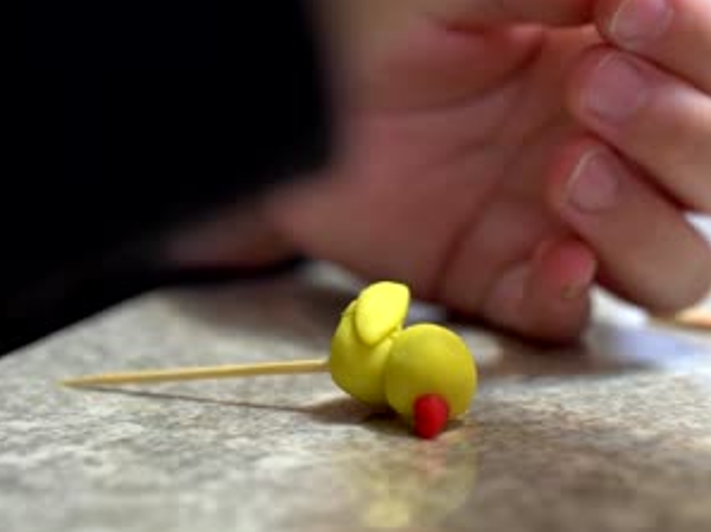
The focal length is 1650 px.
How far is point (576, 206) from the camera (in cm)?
27.7
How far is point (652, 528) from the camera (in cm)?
19.2
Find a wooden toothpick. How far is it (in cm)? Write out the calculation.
Location: (199, 373)
Endpoints: (63, 382), (328, 366)
Span in pixels = sqrt((328 - 63)^2 + (382 - 366)^2) = 265 px
Physical span ≈ 4.0 cm
Distance = focal length * physical span / span in pixels = 1650 * 4.0 / 265 = 24.9 cm
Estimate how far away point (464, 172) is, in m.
0.316
